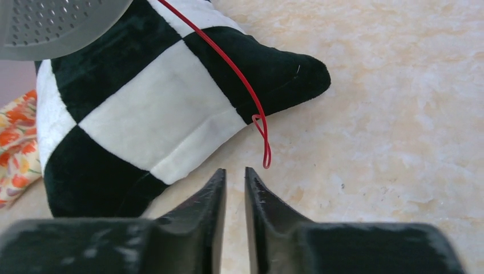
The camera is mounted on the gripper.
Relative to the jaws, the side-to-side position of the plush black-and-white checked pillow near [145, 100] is 107 millimetres left.
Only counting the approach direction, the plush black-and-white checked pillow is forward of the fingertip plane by 137 millimetres.
